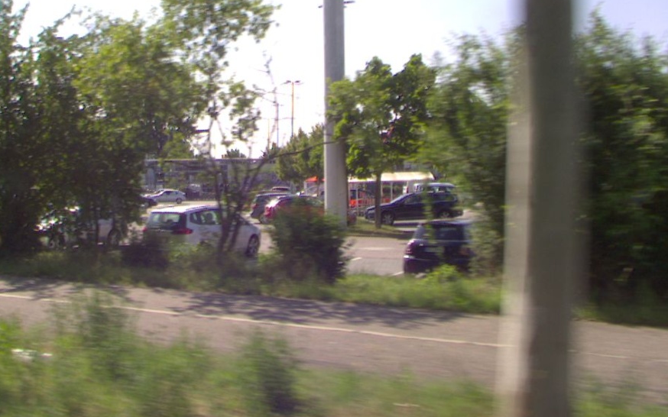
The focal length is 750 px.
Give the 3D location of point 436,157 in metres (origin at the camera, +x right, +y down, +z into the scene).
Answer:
(1.56, -0.77, 12.16)

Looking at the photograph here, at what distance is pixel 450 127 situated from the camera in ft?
35.2

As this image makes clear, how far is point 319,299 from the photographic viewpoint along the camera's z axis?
10.2 m

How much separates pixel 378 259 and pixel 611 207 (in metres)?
14.0

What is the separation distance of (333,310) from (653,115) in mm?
4753

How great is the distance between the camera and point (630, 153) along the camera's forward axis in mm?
9480

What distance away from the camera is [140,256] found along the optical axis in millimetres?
13496

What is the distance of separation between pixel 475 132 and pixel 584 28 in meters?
7.90

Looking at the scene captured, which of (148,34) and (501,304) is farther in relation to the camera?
(148,34)

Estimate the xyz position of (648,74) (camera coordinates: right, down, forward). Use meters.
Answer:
(3.95, -1.65, 10.24)

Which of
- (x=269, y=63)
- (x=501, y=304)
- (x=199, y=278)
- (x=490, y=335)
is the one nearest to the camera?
(x=490, y=335)

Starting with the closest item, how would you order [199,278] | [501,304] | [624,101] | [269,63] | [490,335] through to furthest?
[490,335] < [501,304] < [624,101] < [199,278] < [269,63]

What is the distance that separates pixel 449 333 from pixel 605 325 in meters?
1.85

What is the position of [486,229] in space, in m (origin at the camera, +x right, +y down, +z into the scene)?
(2.09, 0.28, 10.94)

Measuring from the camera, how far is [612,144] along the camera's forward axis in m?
10.3

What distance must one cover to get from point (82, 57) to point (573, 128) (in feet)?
38.8

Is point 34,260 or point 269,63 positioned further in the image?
point 34,260

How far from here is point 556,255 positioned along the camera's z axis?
10.4 ft

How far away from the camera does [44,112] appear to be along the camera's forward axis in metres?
15.5

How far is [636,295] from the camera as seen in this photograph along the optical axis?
10036mm

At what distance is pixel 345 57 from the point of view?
105ft

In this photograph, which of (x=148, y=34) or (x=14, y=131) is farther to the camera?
(x=14, y=131)

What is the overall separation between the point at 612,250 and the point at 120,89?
7.32 m
